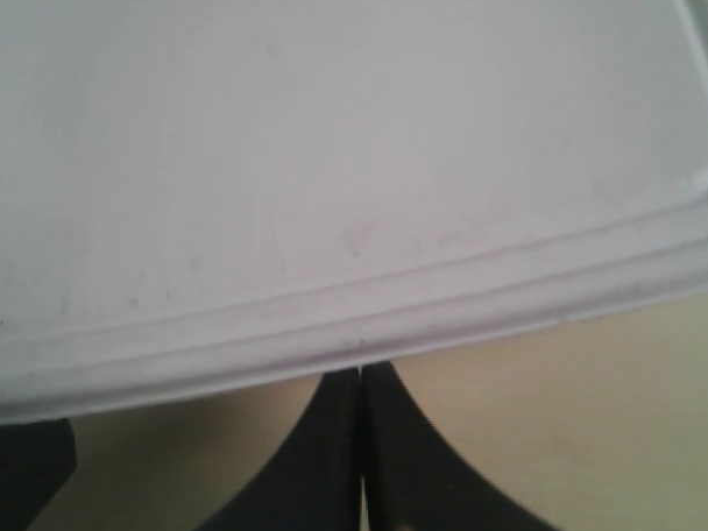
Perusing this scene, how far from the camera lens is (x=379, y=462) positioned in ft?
0.273

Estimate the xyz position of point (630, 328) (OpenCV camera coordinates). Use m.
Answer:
(0.073, 0.017, 0.154)

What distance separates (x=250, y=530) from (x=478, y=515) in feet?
0.084

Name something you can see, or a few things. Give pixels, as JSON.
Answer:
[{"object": "lid", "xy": [330, 164]}]

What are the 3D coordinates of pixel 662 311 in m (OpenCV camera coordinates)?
(0.081, 0.012, 0.154)

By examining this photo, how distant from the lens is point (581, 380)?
152mm

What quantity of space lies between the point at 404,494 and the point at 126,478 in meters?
0.126

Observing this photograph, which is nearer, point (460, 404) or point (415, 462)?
point (415, 462)

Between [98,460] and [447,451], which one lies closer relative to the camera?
[447,451]

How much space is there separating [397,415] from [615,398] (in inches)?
3.24

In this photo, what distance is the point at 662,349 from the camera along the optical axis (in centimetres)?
15.0

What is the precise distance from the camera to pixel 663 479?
14.2cm

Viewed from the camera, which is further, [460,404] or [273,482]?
[460,404]

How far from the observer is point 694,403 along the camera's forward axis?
145 millimetres

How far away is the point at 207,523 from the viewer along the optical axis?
67 millimetres

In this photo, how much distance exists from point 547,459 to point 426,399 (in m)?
0.033

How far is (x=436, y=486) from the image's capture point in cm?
7.4

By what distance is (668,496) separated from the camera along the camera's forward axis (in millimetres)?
141
